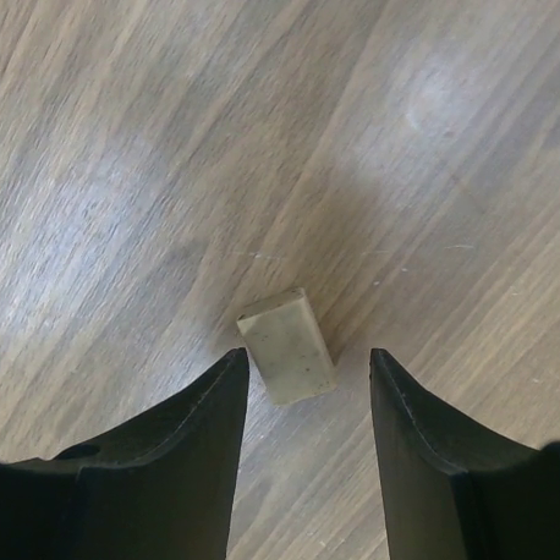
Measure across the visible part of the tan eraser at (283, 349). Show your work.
Actual size: about 2.1 cm
Opposite edges: (256, 361), (320, 335)
Apparent size = sqrt((320 - 256)^2 + (361 - 335)^2) = 69 px
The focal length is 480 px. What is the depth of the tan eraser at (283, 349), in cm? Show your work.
Distance = focal length * actual size / apparent size = 480 * 2.1 / 69 = 14.6 cm
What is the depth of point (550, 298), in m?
0.162
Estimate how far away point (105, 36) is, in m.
0.130
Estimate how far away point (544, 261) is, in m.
0.157
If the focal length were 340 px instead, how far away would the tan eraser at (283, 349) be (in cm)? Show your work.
Distance = focal length * actual size / apparent size = 340 * 2.1 / 69 = 10.3 cm
